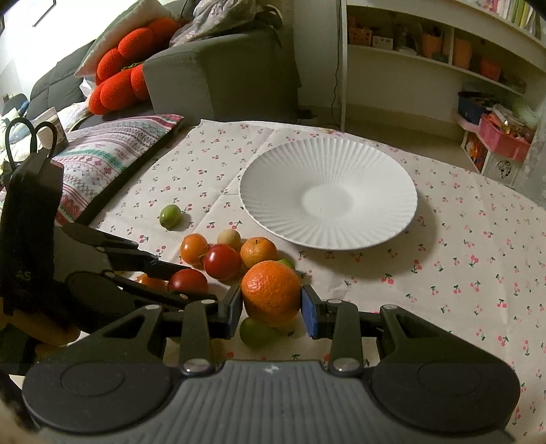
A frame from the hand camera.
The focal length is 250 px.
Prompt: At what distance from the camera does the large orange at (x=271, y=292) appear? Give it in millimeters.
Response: 128

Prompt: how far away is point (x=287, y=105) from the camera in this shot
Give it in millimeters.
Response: 987

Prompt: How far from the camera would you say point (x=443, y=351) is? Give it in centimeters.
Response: 5.3

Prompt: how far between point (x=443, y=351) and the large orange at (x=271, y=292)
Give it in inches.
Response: 3.5

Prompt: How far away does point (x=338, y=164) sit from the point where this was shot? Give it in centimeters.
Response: 33.8

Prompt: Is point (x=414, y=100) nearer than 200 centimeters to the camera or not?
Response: yes

